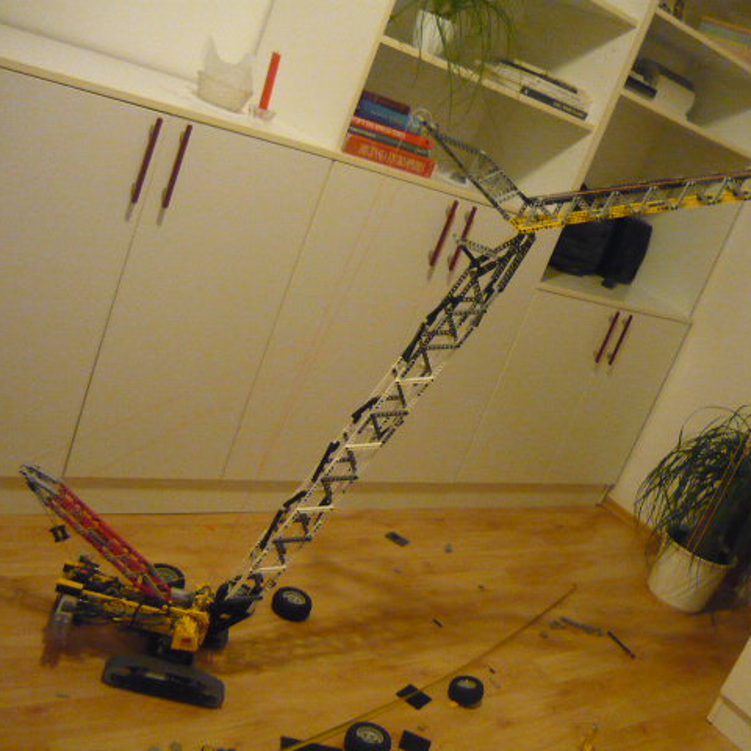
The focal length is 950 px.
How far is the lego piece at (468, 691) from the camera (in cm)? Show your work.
Opposite edges: (447, 691), (485, 691)
Actual size ~ 9.3 cm
Size in pixels = 485 - 447 = 38 px
Distance from the camera = focal length * actual size / size in pixels = 950 * 9.3 / 38 = 232.5 cm
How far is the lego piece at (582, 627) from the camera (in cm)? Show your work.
Opposite edges: (560, 620), (603, 633)
Actual size ~ 13.6 cm
Size in pixels = sqrt((603 - 560)**2 + (633 - 620)**2) = 45 px
Distance from the camera = focal length * actual size / size in pixels = 950 * 13.6 / 45 = 287.1 cm
